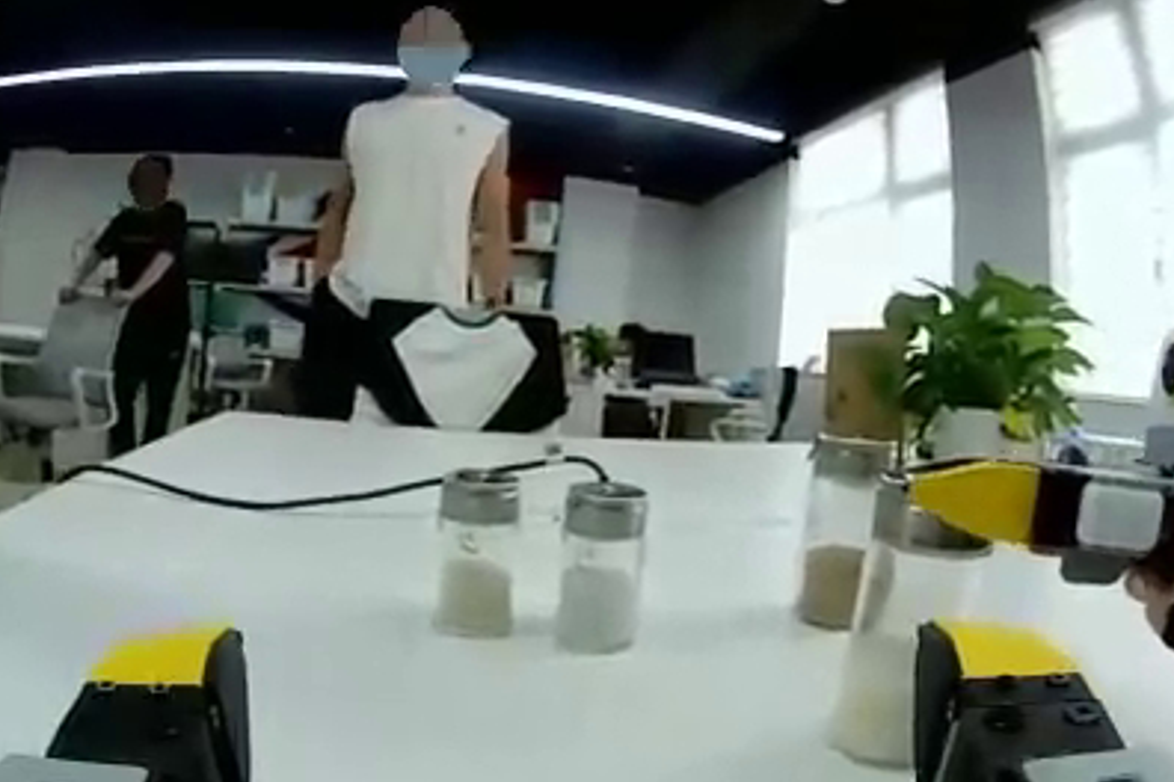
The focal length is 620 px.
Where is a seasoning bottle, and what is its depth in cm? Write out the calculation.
Position in the image: (603, 573)
Endpoints: (563, 565), (643, 572)
Span in pixels = √((643 − 563)² + (572 − 565)²) = 80 px
True span ≈ 4.3 cm
Distance from the camera = focal length × true span ÷ span in pixels = 620 × 4.3 ÷ 80 = 33.3 cm
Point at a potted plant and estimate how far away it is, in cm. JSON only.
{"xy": [991, 359], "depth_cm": 79.9}
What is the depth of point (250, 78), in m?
3.78
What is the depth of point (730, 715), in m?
0.25
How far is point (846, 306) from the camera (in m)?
3.68
